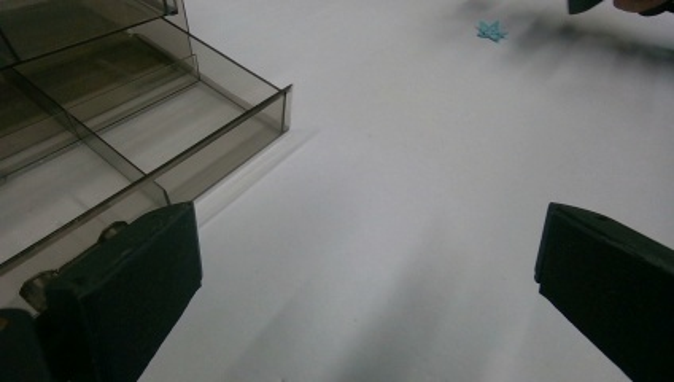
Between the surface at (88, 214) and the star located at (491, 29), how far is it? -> 346mm
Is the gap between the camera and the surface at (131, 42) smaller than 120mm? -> No
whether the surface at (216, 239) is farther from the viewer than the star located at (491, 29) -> No
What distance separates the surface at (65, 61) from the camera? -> 205mm
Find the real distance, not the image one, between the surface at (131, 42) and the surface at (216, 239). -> 164mm
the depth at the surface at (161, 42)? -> 211mm
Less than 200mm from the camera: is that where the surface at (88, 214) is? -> Yes
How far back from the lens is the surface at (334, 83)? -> 234mm
